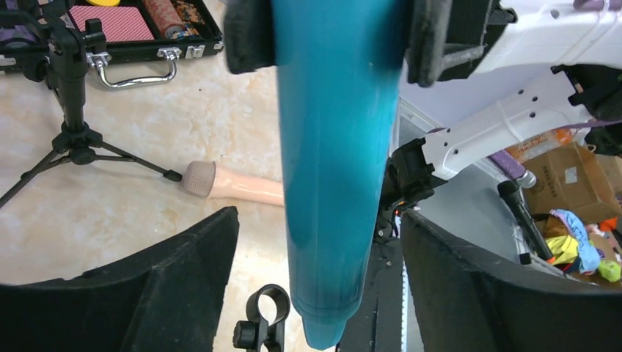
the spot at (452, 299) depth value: 9.0 cm
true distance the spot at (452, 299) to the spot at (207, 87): 50.4 cm
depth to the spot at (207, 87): 51.0 cm
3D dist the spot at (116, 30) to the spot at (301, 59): 49.2 cm
